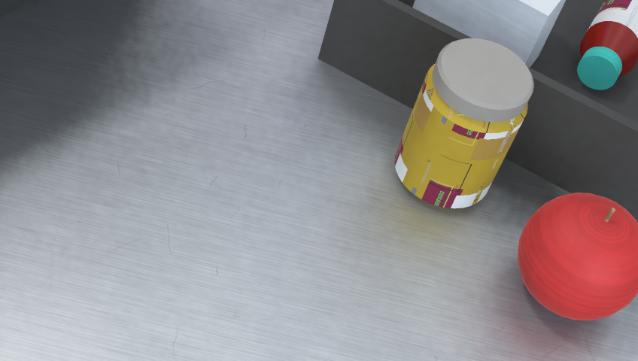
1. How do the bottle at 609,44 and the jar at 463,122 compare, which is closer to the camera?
The jar
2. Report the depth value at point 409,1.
84.0 cm
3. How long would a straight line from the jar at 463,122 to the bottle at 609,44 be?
20.5 cm
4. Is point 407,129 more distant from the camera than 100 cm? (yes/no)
No
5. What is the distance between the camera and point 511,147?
74.4 cm
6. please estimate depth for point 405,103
76.6 cm
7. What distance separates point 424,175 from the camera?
68.9 cm
